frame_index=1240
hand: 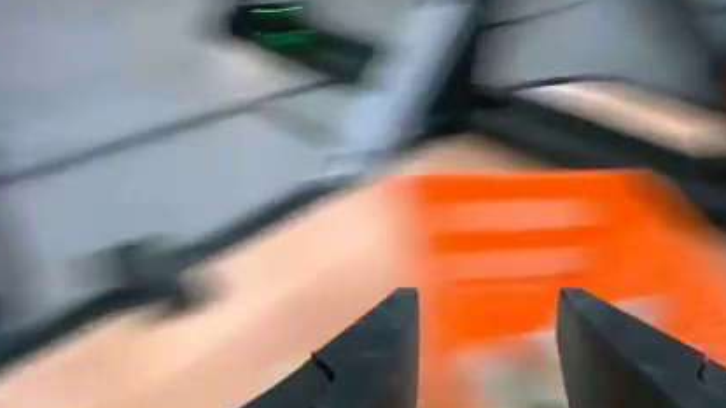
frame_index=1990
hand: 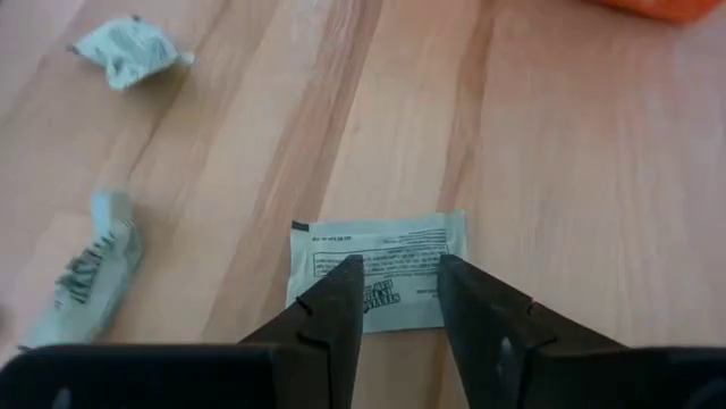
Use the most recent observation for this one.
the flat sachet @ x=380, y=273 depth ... 10.0 centimeters
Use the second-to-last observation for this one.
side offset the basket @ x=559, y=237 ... 4.6 centimeters to the right
